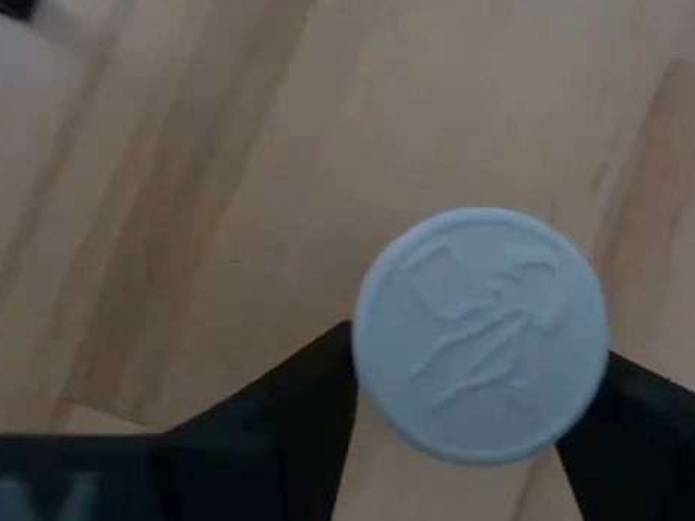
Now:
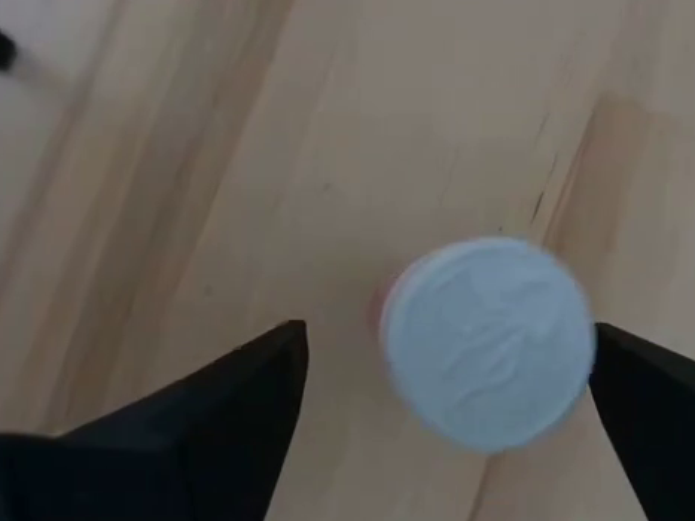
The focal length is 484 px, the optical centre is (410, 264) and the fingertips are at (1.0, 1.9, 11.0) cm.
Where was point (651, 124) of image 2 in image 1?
out of view
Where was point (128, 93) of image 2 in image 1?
[156, 43]
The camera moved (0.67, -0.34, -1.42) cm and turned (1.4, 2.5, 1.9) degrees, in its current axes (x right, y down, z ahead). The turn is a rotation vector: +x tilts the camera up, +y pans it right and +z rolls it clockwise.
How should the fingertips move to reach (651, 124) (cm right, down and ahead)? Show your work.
Same point in image 1: out of view, so can't triangulate
Depth ~ 17.5 cm
Right of the camera = (x - centre x) * depth / focal length = (651 - 410) * 17.5 / 484 = 8.7 cm
Down from the camera = (y - centre y) * depth / focal length = (124 - 264) * 17.5 / 484 = -5.1 cm
From the fingertips = (right, down, depth) - fingertips = (8.7, -5.1, 17.5) - (1.0, 1.9, 11.0) = (7.7, -7.0, 6.5) cm
If I closed now, would that point be between the fingertips? no
